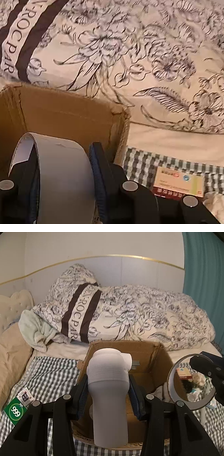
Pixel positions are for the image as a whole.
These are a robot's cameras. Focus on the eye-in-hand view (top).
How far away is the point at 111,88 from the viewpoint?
45.5cm

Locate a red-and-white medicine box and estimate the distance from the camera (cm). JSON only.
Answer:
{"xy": [178, 180], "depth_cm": 36.4}

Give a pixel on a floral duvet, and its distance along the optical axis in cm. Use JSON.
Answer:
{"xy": [167, 58], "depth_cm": 46.0}

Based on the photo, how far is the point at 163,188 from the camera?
347mm

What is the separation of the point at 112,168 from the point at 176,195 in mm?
296

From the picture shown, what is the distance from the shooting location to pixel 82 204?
0.318ft

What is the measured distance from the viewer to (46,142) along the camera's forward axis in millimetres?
112

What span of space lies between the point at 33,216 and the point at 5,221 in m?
0.012

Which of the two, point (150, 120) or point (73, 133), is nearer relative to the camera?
point (73, 133)

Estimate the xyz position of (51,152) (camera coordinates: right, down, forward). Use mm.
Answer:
(-32, 22, 106)

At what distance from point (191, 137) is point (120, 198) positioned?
18.11 inches

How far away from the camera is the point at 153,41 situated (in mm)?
478

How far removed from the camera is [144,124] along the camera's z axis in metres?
0.503

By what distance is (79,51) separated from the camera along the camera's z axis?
0.445 m

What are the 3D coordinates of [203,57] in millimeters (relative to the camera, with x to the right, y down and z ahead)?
(250, -135, 494)

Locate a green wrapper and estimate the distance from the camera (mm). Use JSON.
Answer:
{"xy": [223, 206], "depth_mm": 281}

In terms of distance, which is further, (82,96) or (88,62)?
(88,62)

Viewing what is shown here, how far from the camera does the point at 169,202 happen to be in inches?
3.08

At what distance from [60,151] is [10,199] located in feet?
0.150

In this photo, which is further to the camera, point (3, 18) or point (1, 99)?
point (3, 18)
